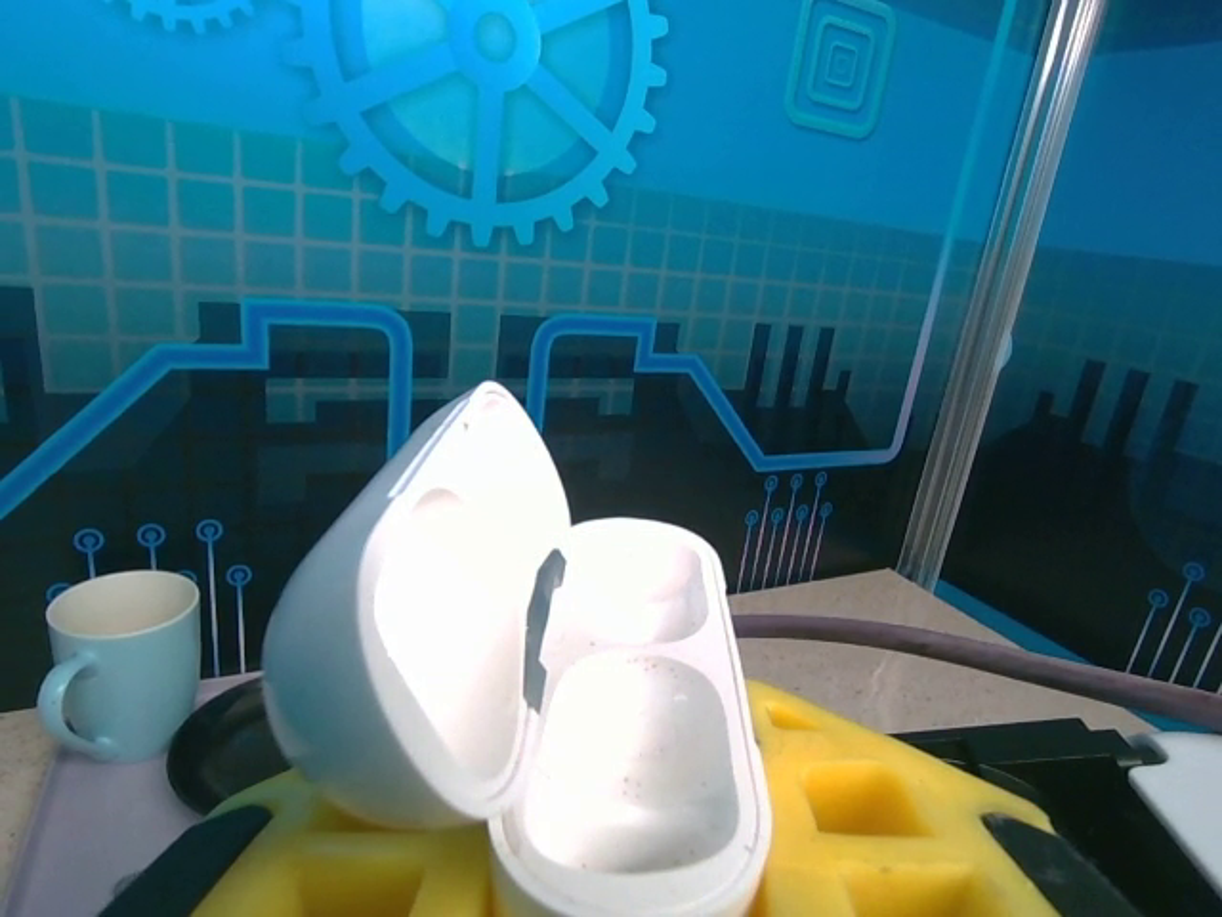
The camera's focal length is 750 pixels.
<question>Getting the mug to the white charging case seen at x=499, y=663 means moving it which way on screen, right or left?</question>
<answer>right</answer>
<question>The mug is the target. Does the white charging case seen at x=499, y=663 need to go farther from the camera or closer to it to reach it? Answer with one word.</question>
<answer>farther</answer>
